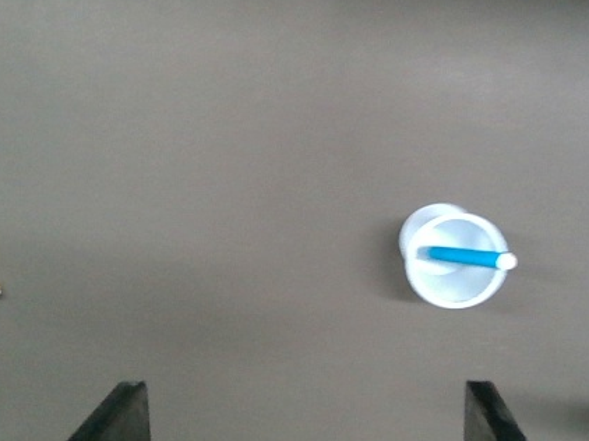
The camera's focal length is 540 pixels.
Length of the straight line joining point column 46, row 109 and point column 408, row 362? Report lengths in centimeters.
48.8cm.
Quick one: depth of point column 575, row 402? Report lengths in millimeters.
590mm.
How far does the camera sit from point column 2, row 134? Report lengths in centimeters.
61.6cm.
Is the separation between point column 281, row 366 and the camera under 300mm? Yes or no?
No.
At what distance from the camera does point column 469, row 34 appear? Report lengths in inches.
21.3in.
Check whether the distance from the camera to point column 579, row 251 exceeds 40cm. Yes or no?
Yes.
